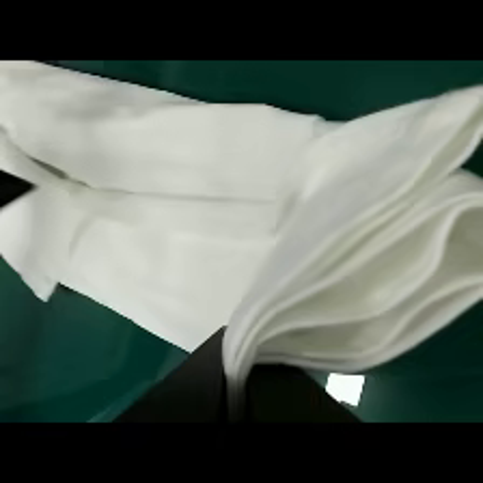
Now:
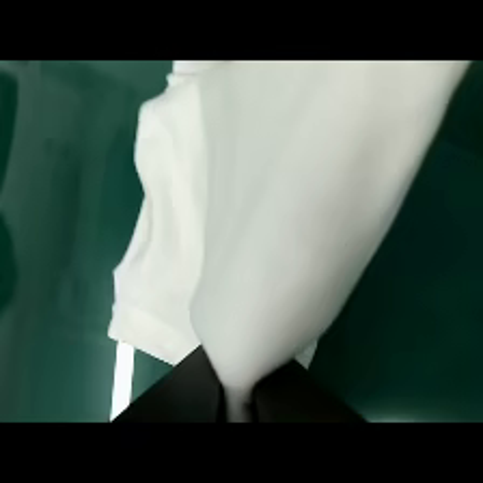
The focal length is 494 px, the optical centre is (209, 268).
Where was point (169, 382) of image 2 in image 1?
on the gripper
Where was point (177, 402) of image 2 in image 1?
on the gripper
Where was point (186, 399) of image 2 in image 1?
on the gripper
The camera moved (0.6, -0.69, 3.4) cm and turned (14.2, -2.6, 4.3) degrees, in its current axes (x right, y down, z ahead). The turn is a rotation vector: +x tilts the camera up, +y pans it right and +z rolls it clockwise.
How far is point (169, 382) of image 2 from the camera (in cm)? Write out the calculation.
Match in image 1: it moves with the camera, so can't triangulate
Estimated depth ≈ 12.2 cm
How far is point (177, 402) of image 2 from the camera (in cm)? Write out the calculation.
Match in image 1: it moves with the camera, so can't triangulate
Estimated depth ≈ 11.2 cm
